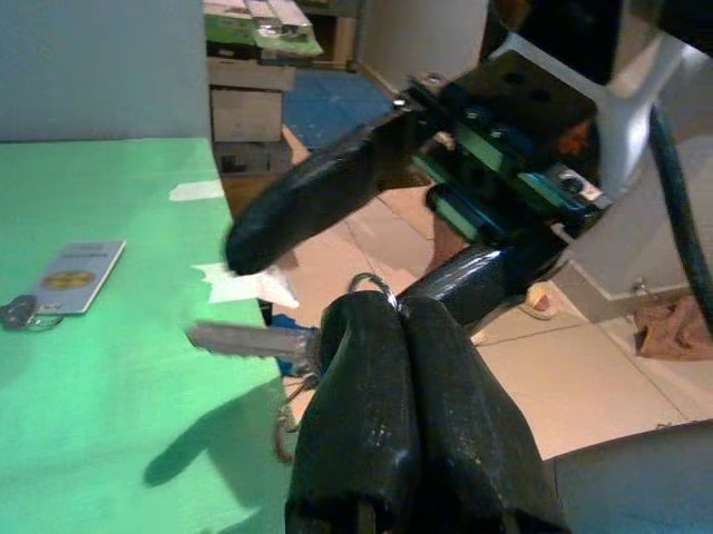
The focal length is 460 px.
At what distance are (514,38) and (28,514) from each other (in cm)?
27.9

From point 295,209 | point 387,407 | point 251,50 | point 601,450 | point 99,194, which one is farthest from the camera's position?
point 251,50

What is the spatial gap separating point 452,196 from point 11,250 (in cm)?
33.8

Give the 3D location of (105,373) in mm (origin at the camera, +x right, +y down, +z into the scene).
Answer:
(-150, 63, 264)

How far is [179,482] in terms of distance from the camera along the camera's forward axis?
0.735 ft

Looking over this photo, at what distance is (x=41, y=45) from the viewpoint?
0.438m

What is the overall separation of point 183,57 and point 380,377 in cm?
53.5

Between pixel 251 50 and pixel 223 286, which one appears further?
pixel 251 50

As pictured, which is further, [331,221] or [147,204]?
[147,204]

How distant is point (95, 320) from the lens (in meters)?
0.292

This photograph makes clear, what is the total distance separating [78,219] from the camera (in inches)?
14.78

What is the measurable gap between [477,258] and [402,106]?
0.064 m

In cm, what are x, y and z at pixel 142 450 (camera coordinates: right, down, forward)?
(-11.3, 9.5, 23.3)

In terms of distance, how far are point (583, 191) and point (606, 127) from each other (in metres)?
0.027

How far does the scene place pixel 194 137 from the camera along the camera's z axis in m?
0.549

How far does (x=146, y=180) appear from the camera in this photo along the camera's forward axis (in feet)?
1.465

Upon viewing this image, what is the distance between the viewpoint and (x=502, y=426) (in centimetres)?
6.2

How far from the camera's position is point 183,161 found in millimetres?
490

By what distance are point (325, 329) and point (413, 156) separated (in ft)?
0.312

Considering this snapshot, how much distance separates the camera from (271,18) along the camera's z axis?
1103mm

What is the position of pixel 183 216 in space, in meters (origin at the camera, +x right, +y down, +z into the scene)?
(-0.160, -0.046, 0.407)

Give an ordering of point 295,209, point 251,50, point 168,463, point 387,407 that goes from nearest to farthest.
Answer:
point 387,407
point 295,209
point 168,463
point 251,50

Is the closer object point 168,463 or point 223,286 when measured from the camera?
point 168,463
